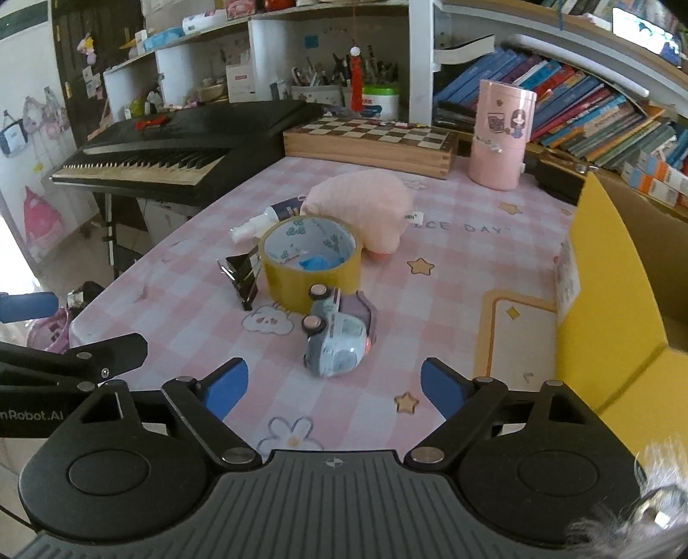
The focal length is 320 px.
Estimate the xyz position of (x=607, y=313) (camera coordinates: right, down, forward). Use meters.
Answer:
(0.161, 0.016, 0.136)

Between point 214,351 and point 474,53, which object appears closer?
point 214,351

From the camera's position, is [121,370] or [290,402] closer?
[121,370]

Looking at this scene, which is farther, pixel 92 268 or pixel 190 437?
pixel 92 268

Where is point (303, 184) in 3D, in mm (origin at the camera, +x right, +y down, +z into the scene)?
(-39, -145, 444)

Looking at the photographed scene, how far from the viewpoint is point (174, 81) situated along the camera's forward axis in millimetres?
811

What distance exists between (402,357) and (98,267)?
1.961 metres

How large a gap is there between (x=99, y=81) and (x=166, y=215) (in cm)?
106.0

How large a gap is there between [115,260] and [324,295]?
121.9 centimetres

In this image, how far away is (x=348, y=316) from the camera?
20.6cm

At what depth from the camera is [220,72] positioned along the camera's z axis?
3.007ft

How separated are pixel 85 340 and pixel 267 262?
0.661 feet

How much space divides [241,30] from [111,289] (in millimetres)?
916

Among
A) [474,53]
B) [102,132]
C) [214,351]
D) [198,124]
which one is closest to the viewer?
[214,351]

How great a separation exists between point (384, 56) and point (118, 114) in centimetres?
104.8

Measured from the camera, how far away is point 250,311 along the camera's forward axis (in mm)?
264

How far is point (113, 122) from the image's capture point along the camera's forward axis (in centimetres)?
96.2

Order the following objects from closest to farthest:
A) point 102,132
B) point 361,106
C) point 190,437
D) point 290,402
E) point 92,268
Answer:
1. point 190,437
2. point 290,402
3. point 361,106
4. point 102,132
5. point 92,268

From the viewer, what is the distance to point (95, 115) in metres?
1.363

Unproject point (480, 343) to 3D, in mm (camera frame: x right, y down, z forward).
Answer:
(115, 44, 227)

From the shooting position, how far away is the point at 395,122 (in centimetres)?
53.3

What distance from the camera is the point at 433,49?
0.435 meters

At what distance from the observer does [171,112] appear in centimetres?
76.5
